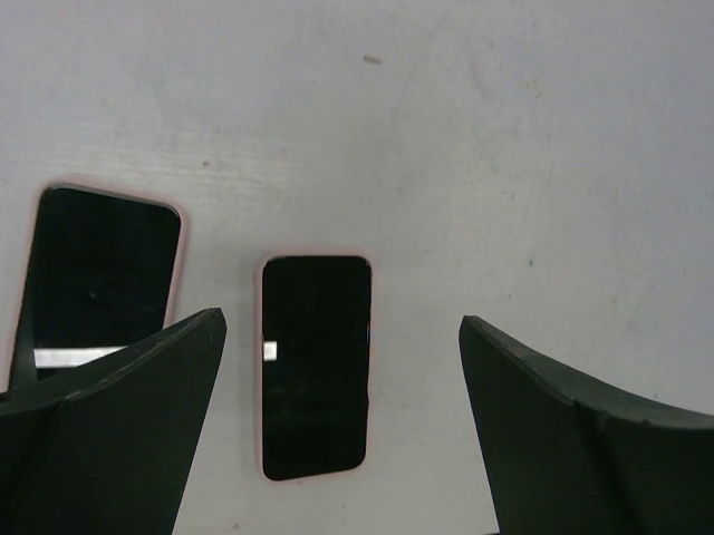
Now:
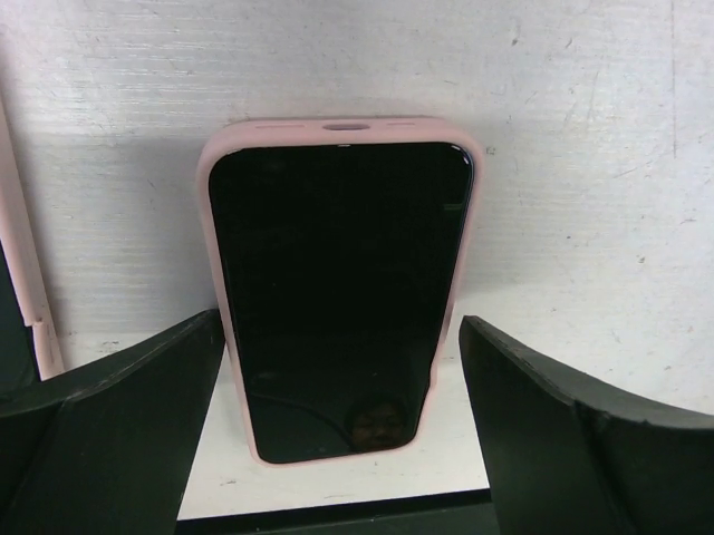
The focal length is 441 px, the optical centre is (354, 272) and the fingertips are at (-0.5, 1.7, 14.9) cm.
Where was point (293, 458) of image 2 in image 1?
[287, 475]
